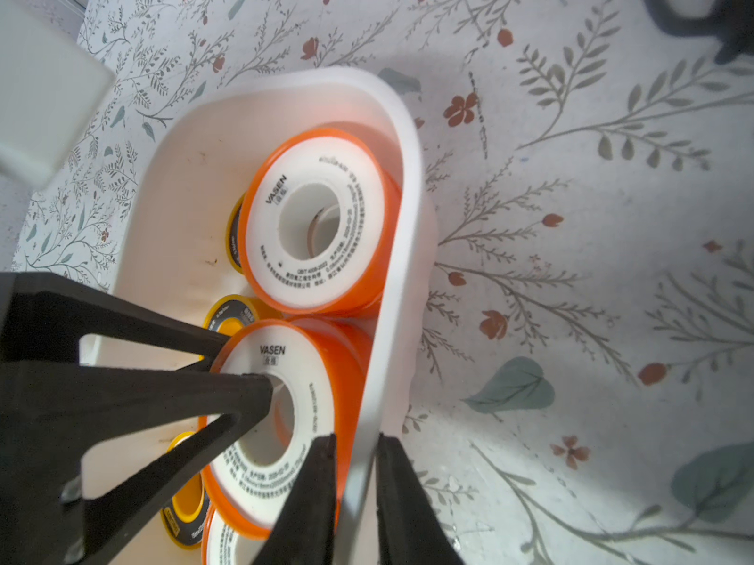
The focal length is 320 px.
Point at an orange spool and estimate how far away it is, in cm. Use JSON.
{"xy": [323, 179], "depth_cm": 13.0}
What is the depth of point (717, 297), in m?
0.105
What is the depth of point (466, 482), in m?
0.132
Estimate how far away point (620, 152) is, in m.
0.125
